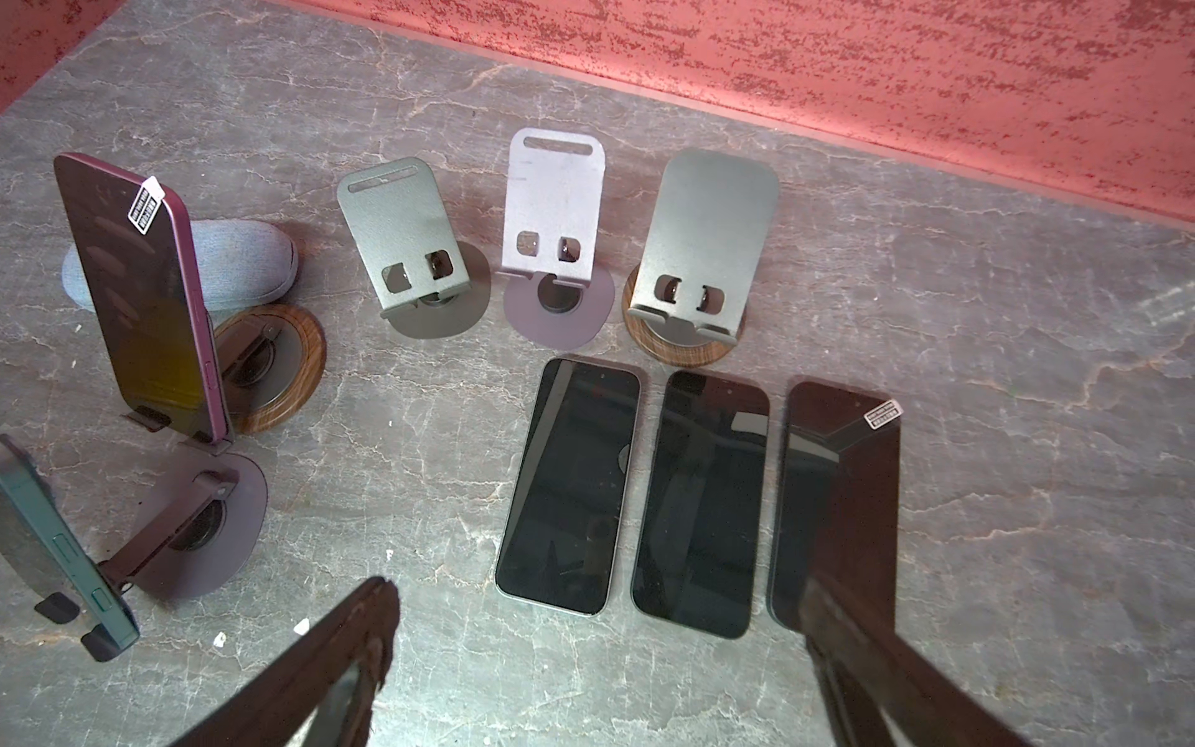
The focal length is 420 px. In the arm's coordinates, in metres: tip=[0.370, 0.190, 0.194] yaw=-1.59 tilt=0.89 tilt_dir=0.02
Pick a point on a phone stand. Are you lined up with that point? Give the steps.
Phone stand: pixel (716, 203)
Going straight down, the gripper lands at: (598, 577)
Error right in the image ≈ 0.073 m
Error up in the image ≈ 0.188 m
Image right, in the arm's axes = (cos(yaw), sin(yaw)) = (cos(-1.59), sin(-1.59)) = (-0.019, -1.000)
Image up, in the arm's axes = (-sin(yaw), cos(yaw)) = (1.000, -0.019)
Move = error right × image right + error up × image up = 0.073 × (-0.019, -1.000) + 0.188 × (1.000, -0.019) = (0.187, -0.077) m
New position = tip + move = (0.370, 0.190) + (0.187, -0.077) = (0.557, 0.113) m
Distance to move = √(0.187² + (-0.077)²) = 0.202 m
Lined up (within 0.02 m)? 0.202 ≥ 0.02, so no
